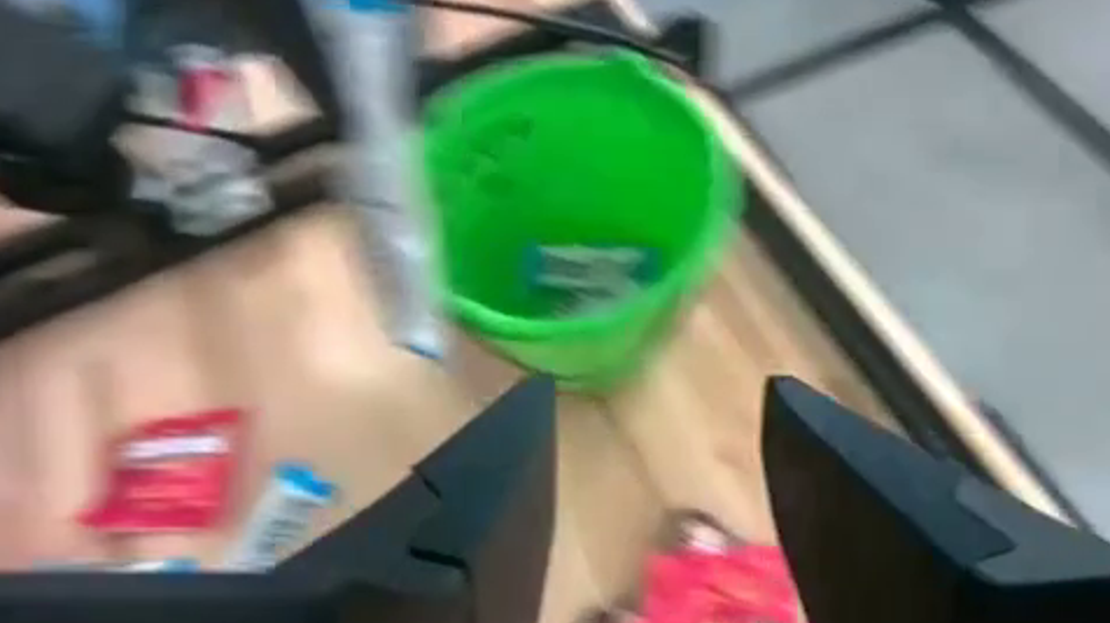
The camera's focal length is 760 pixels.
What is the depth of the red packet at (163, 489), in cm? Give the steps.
Actual size ≈ 6.6 cm
Endpoints: (163, 421), (163, 530)
Size in the image = 530 − 421 = 109 px
Depth = focal length × actual size ÷ size in the image = 760 × 6.6 ÷ 109 = 46.0 cm
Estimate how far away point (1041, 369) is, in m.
1.32
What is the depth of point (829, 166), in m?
1.60
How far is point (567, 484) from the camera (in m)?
0.42
